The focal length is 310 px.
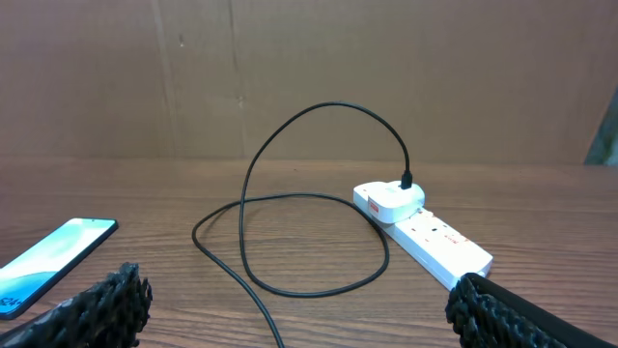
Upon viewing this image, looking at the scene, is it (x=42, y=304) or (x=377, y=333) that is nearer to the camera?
(x=377, y=333)

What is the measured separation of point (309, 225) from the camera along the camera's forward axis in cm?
43.4

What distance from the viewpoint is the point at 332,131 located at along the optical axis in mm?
616

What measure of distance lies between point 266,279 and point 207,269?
2.88 inches

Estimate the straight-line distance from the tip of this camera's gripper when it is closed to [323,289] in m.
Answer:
0.252

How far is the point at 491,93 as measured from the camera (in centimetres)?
56.1

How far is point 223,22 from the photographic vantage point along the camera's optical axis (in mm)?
552

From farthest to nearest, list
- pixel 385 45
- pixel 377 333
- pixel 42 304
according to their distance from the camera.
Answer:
1. pixel 385 45
2. pixel 42 304
3. pixel 377 333

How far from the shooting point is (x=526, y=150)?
0.598 m

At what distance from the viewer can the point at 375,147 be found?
2.038 ft

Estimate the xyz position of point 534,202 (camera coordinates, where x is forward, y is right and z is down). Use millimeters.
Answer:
(478, 352, 46)

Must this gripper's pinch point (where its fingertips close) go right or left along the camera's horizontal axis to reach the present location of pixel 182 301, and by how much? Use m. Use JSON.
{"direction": "left", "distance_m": 0.127}

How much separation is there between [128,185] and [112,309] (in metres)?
0.546

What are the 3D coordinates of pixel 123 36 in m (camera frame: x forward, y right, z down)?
(0.576, -0.339, -0.253)

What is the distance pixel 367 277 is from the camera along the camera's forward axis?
345 millimetres

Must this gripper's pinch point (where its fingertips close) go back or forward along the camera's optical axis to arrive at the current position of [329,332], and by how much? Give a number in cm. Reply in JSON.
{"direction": "forward", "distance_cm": 19.0}

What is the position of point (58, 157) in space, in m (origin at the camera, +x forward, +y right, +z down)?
(0.683, -0.545, -0.034)

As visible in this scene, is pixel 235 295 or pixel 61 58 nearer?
pixel 235 295

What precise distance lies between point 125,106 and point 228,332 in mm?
533

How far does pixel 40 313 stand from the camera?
0.309 m

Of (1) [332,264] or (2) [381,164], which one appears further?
(2) [381,164]

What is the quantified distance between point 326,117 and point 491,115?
0.306 metres

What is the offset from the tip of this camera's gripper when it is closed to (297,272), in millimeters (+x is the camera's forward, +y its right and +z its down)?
(260, -9, 78)

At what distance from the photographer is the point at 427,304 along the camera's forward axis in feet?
1.017

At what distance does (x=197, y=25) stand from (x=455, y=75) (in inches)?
18.47

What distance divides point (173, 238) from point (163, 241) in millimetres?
12

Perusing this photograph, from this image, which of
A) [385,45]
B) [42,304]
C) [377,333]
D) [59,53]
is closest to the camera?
[377,333]
